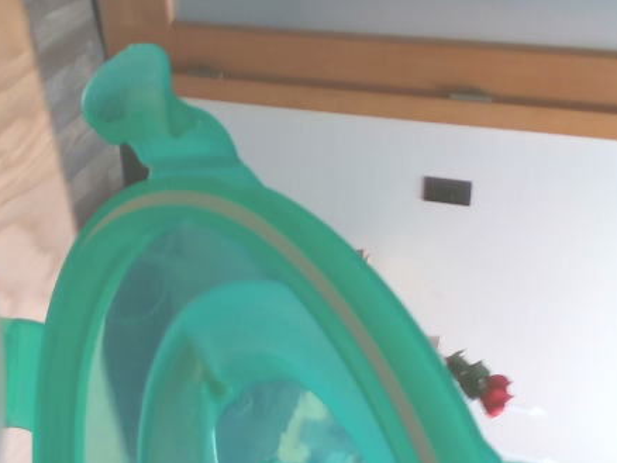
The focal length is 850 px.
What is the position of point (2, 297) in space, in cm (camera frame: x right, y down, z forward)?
(-12.6, 2.7, 34.5)

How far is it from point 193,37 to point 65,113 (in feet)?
1.161

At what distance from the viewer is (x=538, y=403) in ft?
7.367

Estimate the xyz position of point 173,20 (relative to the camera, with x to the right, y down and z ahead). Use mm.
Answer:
(-319, -500, 2031)

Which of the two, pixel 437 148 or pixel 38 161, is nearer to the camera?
pixel 38 161

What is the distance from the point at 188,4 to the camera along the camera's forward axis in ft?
6.582

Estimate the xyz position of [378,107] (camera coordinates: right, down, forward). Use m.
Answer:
(0.156, -0.278, 1.942)

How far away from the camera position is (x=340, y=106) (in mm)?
1968

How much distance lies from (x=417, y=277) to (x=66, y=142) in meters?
0.914

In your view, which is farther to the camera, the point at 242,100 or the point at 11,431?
the point at 242,100

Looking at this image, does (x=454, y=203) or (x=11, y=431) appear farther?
(x=454, y=203)

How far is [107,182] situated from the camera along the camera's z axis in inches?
84.62

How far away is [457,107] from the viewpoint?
1.887 meters

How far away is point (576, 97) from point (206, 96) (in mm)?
838

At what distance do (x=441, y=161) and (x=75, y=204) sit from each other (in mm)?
860

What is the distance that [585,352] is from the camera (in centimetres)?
212.0

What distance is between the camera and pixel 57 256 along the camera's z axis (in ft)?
1.252

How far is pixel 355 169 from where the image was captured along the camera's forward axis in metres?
2.052

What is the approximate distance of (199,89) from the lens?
207.0cm

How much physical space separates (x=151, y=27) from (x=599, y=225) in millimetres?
1118

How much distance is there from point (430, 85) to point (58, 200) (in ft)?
5.225
